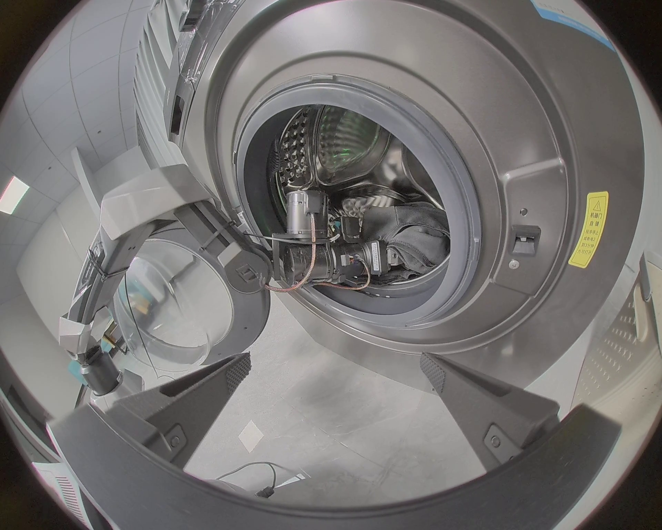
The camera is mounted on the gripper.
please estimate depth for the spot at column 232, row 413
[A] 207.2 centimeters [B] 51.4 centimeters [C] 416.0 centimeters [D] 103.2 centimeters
B
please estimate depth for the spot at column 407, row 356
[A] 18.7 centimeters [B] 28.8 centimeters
B
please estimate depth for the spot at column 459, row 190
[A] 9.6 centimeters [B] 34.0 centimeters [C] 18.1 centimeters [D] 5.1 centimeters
A
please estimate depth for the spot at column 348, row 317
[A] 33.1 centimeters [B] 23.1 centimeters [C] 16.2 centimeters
A
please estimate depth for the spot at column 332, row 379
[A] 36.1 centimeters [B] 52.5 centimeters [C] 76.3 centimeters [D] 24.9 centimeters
B
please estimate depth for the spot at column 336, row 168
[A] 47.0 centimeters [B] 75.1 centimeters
A
